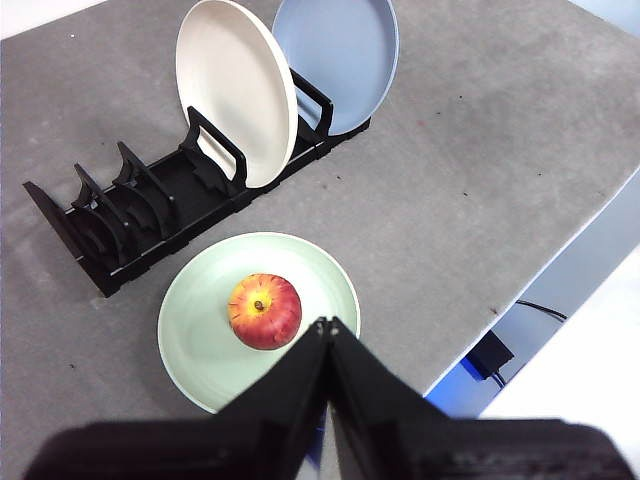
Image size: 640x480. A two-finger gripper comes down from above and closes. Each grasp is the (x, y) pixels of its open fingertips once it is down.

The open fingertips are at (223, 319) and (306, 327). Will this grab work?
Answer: Yes

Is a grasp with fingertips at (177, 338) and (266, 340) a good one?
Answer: No

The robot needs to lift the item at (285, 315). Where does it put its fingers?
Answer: [[219, 322], [311, 306]]

